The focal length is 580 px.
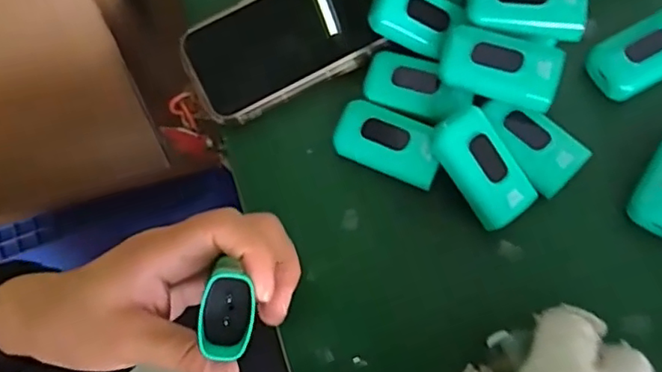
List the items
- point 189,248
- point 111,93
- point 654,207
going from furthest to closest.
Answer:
point 111,93
point 654,207
point 189,248

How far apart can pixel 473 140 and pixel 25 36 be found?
31.0 cm

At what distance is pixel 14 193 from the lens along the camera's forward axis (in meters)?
0.457

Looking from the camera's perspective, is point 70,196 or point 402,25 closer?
point 402,25

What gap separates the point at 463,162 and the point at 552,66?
0.255 feet

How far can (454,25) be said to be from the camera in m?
0.349

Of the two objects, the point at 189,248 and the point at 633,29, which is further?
the point at 633,29

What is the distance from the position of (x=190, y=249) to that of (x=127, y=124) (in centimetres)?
23.1

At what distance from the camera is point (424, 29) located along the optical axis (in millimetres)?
353

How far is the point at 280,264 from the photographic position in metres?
0.277

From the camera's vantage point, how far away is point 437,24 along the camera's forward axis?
0.353 metres

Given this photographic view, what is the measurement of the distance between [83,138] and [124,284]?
230 mm

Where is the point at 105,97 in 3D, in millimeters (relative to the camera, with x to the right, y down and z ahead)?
(-168, -66, 437)

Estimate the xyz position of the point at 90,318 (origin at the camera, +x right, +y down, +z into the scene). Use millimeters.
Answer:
(-106, 59, 256)

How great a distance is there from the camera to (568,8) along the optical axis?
1.108 feet

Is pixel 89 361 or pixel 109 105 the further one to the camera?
pixel 109 105

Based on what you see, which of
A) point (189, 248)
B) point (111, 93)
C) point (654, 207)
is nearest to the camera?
point (189, 248)

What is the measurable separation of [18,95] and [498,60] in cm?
33.7

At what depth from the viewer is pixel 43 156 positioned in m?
0.451

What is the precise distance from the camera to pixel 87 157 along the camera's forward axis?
18.03 inches

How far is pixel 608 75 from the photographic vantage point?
0.348m

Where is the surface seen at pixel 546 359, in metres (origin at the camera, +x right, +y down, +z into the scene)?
(0.100, 0.081, 0.265)

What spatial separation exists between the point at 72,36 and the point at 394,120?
23.2cm
